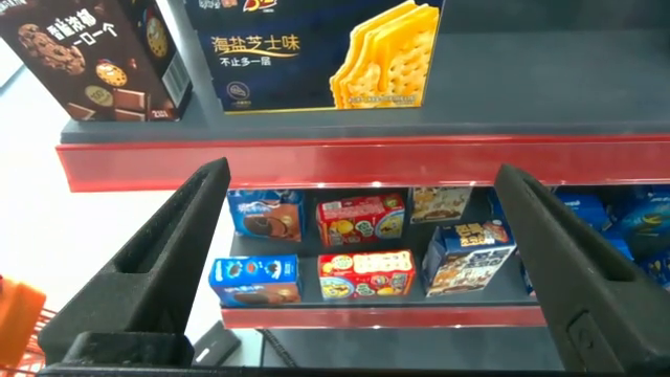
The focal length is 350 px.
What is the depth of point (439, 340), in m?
0.93
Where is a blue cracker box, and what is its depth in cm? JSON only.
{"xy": [314, 52], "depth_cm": 22.6}
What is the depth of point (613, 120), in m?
0.27
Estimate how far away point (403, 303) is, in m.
0.59
